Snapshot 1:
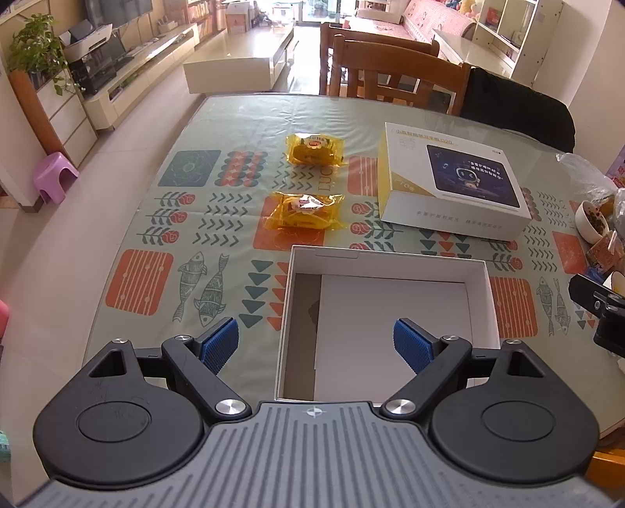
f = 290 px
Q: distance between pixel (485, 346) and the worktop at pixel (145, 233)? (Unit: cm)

51.6 cm

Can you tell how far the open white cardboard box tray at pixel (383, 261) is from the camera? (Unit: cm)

34.5 cm

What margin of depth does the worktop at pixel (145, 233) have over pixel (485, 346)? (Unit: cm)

11.7 cm

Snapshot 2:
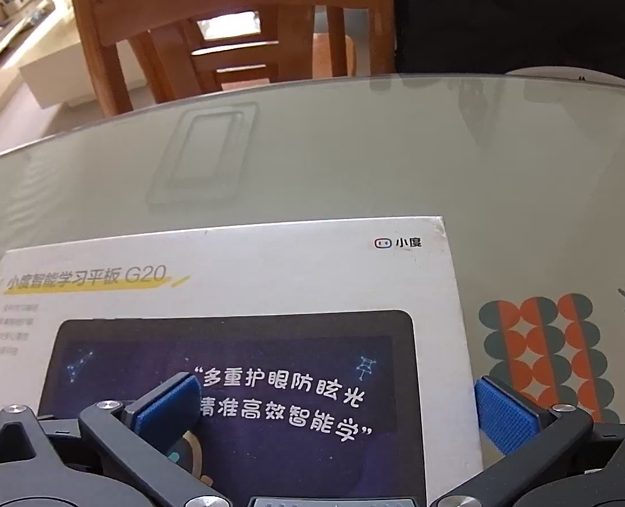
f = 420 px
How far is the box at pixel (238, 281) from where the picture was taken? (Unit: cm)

15.7 cm

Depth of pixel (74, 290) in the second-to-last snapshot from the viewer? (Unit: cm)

110.3 cm

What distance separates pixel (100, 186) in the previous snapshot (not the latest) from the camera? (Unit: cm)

148.6 cm

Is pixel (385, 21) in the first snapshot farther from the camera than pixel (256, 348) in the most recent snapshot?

yep

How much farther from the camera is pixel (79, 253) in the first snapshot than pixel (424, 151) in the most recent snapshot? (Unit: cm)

91.1 cm

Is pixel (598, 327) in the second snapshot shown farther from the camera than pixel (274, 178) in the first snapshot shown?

nope

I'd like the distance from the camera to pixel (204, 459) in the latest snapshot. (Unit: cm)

12.2 cm

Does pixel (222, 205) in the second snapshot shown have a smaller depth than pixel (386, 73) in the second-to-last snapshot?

yep

